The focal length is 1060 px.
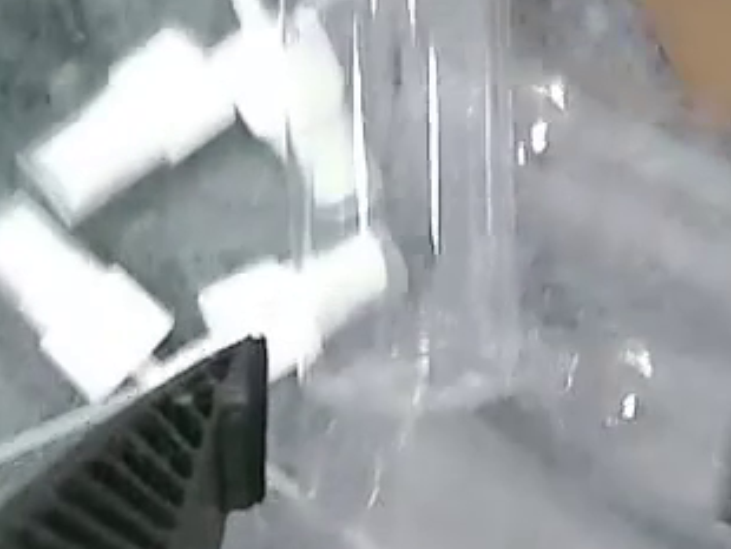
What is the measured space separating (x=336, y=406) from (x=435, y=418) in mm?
24

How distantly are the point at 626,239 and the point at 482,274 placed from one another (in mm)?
38

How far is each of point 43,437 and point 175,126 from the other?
0.073 m

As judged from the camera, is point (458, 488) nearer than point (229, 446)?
No

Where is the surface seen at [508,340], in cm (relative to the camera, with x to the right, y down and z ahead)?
(3.4, 1.6, 25.4)

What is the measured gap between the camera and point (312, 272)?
0.794 feet

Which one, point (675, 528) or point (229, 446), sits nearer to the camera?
point (229, 446)

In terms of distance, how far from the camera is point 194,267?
9.45 inches

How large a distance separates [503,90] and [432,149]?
2.4 centimetres

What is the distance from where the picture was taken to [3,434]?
233 mm

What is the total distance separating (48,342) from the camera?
224 mm

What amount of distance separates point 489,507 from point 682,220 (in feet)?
0.280

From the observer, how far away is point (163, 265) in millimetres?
239

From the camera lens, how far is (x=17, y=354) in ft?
0.772

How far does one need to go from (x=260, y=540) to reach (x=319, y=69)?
108mm

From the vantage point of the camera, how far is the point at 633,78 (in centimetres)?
26.3

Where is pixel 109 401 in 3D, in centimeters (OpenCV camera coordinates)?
(-5.6, 2.8, 23.5)

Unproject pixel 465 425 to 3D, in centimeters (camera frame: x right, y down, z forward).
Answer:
(2.3, 3.5, 25.1)

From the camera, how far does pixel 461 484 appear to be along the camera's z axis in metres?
0.250

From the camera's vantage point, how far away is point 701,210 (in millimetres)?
266

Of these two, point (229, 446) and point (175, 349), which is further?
point (175, 349)
